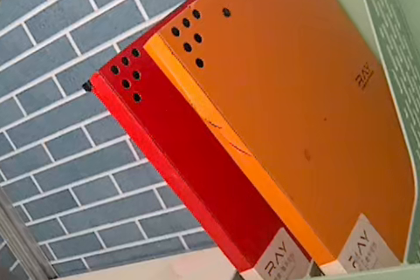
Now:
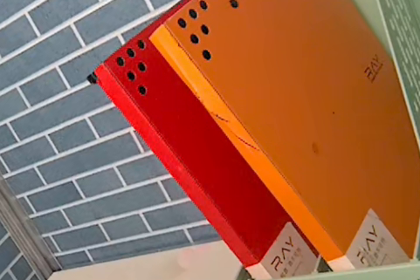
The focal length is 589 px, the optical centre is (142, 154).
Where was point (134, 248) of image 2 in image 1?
[129, 255]
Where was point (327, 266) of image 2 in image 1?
[319, 270]
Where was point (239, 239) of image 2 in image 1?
[233, 245]
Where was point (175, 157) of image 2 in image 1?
[170, 164]
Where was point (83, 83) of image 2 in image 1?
[79, 91]
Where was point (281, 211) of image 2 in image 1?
[274, 217]
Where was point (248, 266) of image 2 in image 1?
[242, 271]
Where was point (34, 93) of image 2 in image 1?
[30, 102]
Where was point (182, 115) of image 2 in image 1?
[177, 122]
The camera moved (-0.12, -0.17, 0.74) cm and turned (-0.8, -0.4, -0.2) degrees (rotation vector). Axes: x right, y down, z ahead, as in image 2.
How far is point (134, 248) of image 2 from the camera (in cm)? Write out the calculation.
In image 1: (129, 255)
Lens distortion: small, but non-square pixels can throw off triangulation
Depth ≈ 97.1 cm
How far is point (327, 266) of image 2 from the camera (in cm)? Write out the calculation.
In image 1: (319, 270)
Lens distortion: small, but non-square pixels can throw off triangulation
Depth ≈ 49.8 cm
